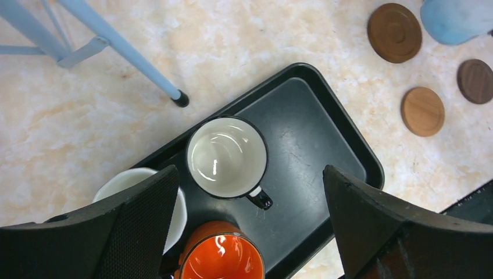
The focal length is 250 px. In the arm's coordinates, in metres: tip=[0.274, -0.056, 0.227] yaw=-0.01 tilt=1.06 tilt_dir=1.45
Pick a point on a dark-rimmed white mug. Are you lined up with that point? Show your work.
Dark-rimmed white mug: at (214, 159)
Spot straight below the gripper: (220, 179)
Offset right in the image ≈ -0.009 m
Offset up in the image ≈ 0.026 m
Image right, in the arm's axes = (cos(yaw), sin(yaw)) = (cos(-0.01), sin(-0.01)) = (1.000, -0.010)
Image up, in the arm's axes = (-sin(yaw), cos(yaw)) = (0.010, 1.000)
Move = offset right × image right + offset up × image up = -0.009 × (1.000, -0.010) + 0.026 × (0.010, 1.000) = (-0.009, 0.026) m
Target = tip + move = (0.274, -0.056) + (-0.009, 0.026) = (0.265, -0.030) m
Length of the move = √((-0.009)² + 0.026²) = 0.028 m
Lined up (within 0.02 m)? 0.028 ≥ 0.02, so no
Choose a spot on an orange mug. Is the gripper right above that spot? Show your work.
Orange mug: at (221, 255)
Spot straight below the gripper: (220, 179)
Offset right in the image ≈ 0.004 m
Offset up in the image ≈ -0.101 m
Image right, in the arm's axes = (cos(yaw), sin(yaw)) = (cos(-0.01), sin(-0.01)) = (1.000, -0.010)
Image up, in the arm's axes = (-sin(yaw), cos(yaw)) = (0.010, 1.000)
Move = offset right × image right + offset up × image up = 0.004 × (1.000, -0.010) + (-0.101) × (0.010, 1.000) = (0.003, -0.101) m
Target = tip + move = (0.274, -0.056) + (0.003, -0.101) = (0.277, -0.157) m
Length of the move = √(0.003² + (-0.101)²) = 0.101 m
Lined up (within 0.02 m)? 0.101 ≥ 0.02, so no
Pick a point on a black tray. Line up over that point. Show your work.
Black tray: at (292, 107)
Spot straight below the gripper: (220, 179)
Offset right in the image ≈ 0.108 m
Offset up in the image ≈ 0.112 m
Image right, in the arm's axes = (cos(yaw), sin(yaw)) = (cos(-0.01), sin(-0.01)) = (1.000, -0.010)
Image up, in the arm's axes = (-sin(yaw), cos(yaw)) = (0.010, 1.000)
Move = offset right × image right + offset up × image up = 0.108 × (1.000, -0.010) + 0.112 × (0.010, 1.000) = (0.109, 0.111) m
Target = tip + move = (0.274, -0.056) + (0.109, 0.111) = (0.383, 0.055) m
Length of the move = √(0.109² + 0.111²) = 0.156 m
Lined up before moving (within 0.02 m)? 0.156 ≥ 0.02, so no
